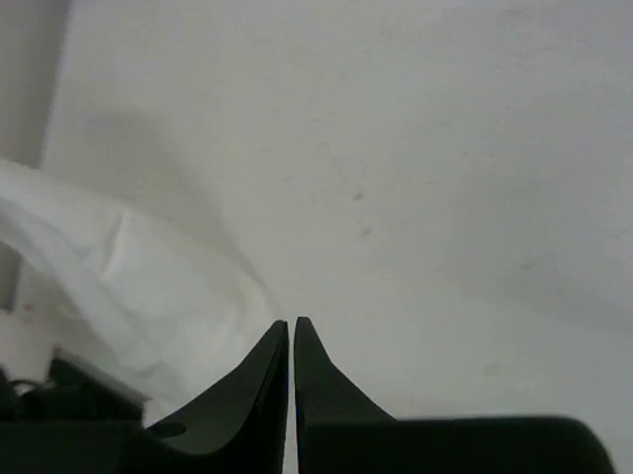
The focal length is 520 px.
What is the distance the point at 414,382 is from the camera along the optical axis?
0.312m

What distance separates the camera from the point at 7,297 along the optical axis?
0.742m

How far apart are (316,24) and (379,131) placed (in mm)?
117

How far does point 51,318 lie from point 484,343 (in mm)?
530

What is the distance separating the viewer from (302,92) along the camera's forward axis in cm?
40.8

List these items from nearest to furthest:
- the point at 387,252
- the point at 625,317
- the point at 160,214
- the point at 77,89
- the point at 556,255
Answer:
the point at 625,317, the point at 556,255, the point at 387,252, the point at 160,214, the point at 77,89

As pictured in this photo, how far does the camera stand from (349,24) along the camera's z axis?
389 mm

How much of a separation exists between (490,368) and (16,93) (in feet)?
2.414

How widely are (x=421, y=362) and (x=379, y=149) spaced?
14.4 centimetres

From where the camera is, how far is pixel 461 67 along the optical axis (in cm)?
32.7

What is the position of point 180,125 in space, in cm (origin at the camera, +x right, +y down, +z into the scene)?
(-13.2, -10.8, 50.4)

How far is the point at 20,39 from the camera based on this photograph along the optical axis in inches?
28.50

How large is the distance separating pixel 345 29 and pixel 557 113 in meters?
0.175

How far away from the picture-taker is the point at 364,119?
1.203 ft

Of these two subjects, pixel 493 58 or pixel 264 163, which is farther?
pixel 264 163

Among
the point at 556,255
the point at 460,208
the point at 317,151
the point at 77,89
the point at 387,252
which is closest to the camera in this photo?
the point at 556,255

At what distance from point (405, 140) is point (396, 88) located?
39mm

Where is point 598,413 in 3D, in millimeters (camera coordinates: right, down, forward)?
(139, 87, 250)

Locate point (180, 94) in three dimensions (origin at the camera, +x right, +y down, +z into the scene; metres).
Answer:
(-0.134, -0.139, 0.511)

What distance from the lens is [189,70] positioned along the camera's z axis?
0.507 meters

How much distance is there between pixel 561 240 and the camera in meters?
0.275

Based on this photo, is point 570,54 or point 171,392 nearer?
point 570,54

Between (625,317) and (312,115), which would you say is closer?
(625,317)
